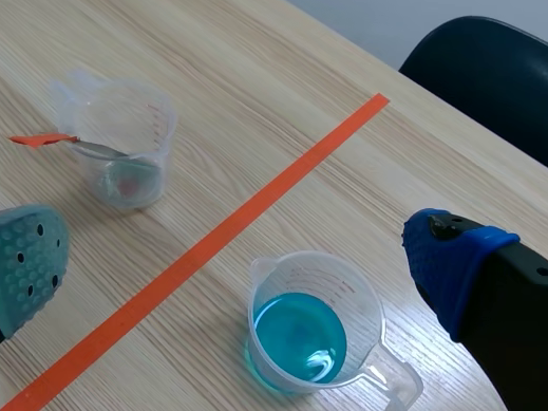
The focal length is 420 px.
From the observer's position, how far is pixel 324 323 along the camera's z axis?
1.053ft

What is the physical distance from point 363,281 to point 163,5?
1.600 feet

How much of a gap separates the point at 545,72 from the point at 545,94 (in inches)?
1.12

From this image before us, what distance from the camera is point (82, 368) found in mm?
307

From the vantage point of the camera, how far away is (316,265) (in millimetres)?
304

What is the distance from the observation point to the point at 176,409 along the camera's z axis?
30.4cm

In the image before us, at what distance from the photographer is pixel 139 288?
13.80 inches

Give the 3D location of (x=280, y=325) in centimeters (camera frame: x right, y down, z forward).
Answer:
(0.5, 9.3, 31.6)

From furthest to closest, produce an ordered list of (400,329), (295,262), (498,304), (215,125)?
(215,125), (400,329), (295,262), (498,304)

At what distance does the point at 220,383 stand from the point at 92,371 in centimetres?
9.7

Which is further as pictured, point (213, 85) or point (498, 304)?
point (213, 85)

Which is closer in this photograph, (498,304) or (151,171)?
(498,304)

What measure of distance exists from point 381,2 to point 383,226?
2.718ft

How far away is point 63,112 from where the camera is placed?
0.332 metres

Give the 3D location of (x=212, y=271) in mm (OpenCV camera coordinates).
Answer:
(-55, 59, 370)

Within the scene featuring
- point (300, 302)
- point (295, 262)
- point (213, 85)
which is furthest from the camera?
point (213, 85)

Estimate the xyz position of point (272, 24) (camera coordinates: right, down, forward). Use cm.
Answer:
(-0.2, -25.9, 59.5)

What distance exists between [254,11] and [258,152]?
26.9 cm

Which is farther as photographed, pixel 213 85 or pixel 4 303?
pixel 213 85

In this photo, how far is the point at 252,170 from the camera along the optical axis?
0.442 m

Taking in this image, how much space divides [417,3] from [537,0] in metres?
0.315

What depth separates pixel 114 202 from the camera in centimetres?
37.6

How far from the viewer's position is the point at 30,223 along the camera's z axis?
94 mm
